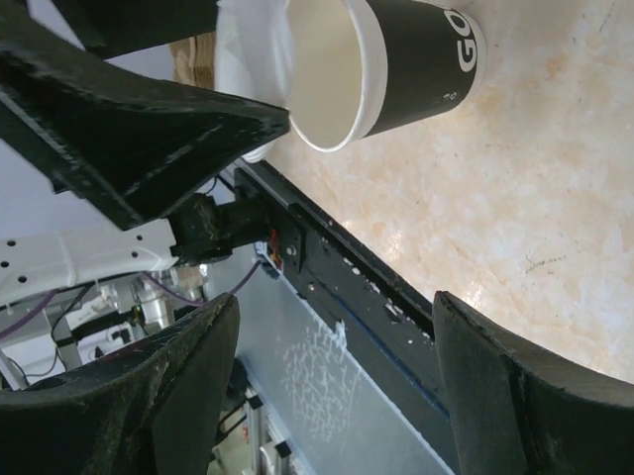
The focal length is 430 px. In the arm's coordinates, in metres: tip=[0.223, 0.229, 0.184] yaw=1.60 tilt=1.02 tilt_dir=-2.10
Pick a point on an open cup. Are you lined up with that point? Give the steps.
Open cup: pixel (392, 59)
Spot straight below the gripper: (585, 208)
Offset right in the image: about -0.066 m
Offset up in the image: about 0.077 m
Image right, in the arm's axes = (cos(yaw), sin(yaw)) = (cos(1.60), sin(1.60)) = (-0.029, 1.000)
Image up, in the arm's axes = (-sin(yaw), cos(yaw)) = (-1.000, -0.029)
Move = offset right * image right + offset up * image up = -0.066 * (-0.029, 1.000) + 0.077 * (-1.000, -0.029) = (-0.075, -0.068) m
Target = tip + move = (0.223, 0.229) + (-0.075, -0.068) = (0.148, 0.161) m
Length of the move = sqrt((-0.075)^2 + (-0.068)^2) = 0.101 m
Lined up (within 0.02 m)? 0.101 >= 0.02, so no
